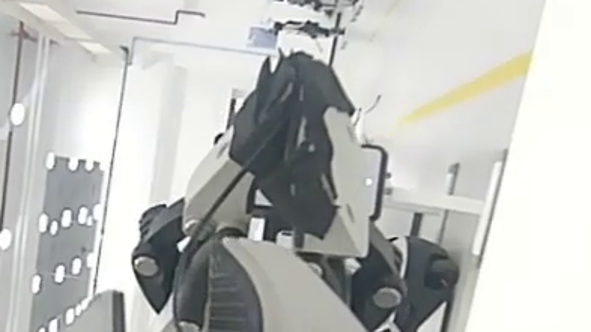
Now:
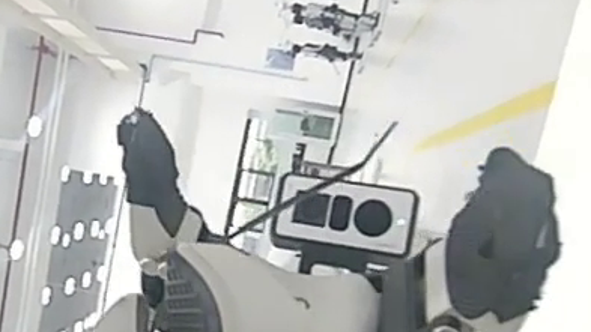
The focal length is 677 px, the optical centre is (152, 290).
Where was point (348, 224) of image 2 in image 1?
moved
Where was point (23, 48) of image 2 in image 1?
[3, 35]
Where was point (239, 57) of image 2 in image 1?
[221, 37]
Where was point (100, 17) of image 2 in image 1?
[79, 0]
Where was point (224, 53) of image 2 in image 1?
[206, 33]
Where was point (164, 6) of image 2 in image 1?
out of view
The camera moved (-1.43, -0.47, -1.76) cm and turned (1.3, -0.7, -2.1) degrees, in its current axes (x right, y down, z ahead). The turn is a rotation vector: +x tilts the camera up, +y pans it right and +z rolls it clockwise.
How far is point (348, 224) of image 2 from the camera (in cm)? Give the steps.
Same point in image 1: it moved, so can't triangulate
Depth by eye ≈ 31.4 cm
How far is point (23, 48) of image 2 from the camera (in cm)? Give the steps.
Same point in image 1: (3, 35)
Lens distortion: small
Corrected for the turn = (3, 35) rotated by (-1.3, 0.7, 2.1) degrees = (22, 48)
Disparity in x = 22 - 23 = -1 px, too small to triangulate
Depth by eye ≈ 745.1 cm
